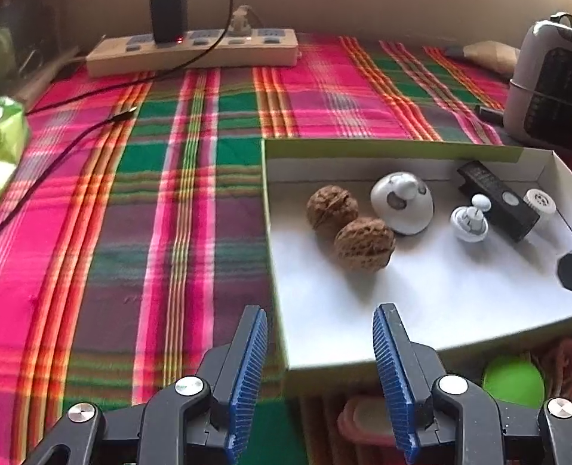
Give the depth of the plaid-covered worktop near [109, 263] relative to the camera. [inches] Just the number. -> 7.7
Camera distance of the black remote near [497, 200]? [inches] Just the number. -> 8.3
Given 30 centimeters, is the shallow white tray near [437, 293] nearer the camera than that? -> Yes
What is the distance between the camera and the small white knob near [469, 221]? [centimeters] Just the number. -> 20.5
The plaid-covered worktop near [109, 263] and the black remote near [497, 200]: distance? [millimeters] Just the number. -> 244
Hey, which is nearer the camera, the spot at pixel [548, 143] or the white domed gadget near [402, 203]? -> white domed gadget near [402, 203]
